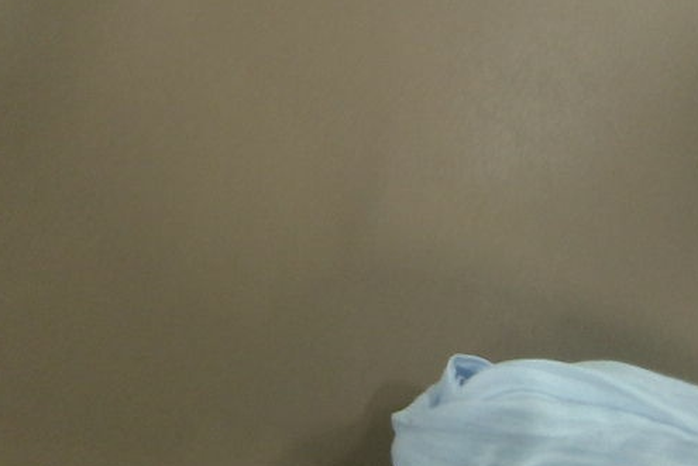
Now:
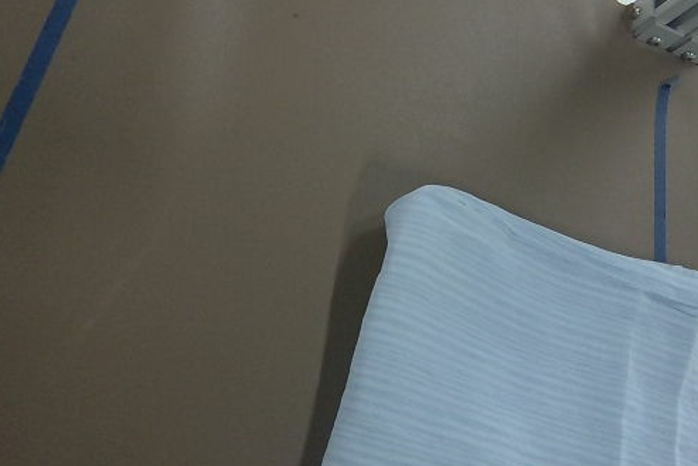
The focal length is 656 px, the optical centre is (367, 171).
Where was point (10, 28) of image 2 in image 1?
out of view
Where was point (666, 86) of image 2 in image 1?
out of view
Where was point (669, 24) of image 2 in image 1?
out of view
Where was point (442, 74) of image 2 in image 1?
[553, 30]
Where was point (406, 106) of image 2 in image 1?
[494, 77]
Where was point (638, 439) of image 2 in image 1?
out of view
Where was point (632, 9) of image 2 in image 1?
out of view
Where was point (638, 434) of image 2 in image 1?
out of view
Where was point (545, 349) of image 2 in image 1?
out of view
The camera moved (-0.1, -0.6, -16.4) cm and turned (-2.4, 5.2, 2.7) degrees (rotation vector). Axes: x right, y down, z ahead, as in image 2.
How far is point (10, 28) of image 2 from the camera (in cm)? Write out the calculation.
Same point in image 1: out of view, so can't triangulate
Estimated depth ≈ 33.6 cm
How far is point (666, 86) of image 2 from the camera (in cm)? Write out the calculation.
Same point in image 1: out of view, so can't triangulate
Estimated depth ≈ 49.6 cm
